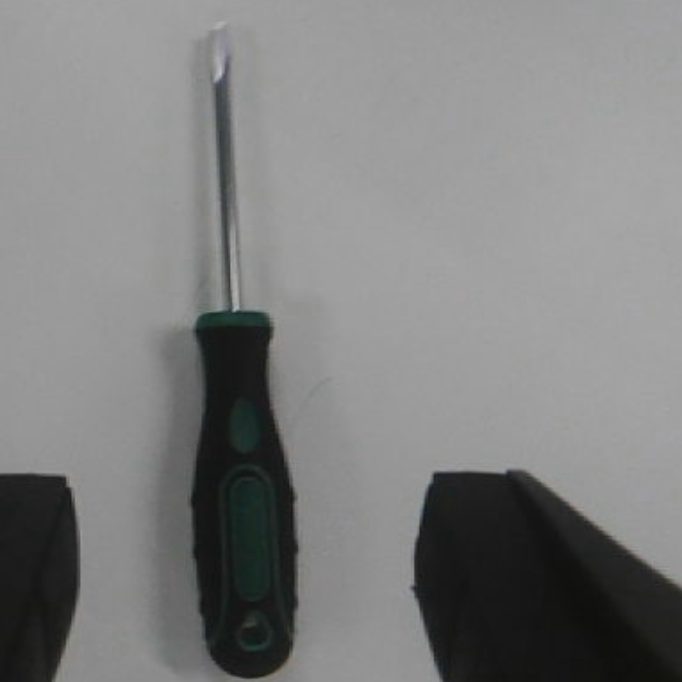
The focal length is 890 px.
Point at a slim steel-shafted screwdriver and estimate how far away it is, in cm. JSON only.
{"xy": [241, 491], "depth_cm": 26.0}
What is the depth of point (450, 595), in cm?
10.0
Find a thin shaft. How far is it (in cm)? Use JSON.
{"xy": [222, 52], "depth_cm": 31.2}
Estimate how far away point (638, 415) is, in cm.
30.8
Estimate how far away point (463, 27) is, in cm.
32.6
